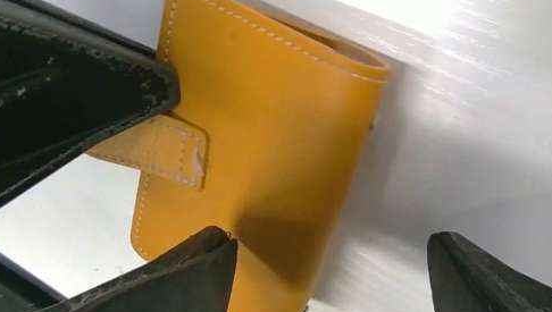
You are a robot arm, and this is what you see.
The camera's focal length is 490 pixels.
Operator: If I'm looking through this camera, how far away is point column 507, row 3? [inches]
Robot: 4.6 inches.
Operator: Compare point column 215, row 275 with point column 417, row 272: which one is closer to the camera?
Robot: Point column 215, row 275.
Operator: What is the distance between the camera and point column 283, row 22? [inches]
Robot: 5.9 inches.
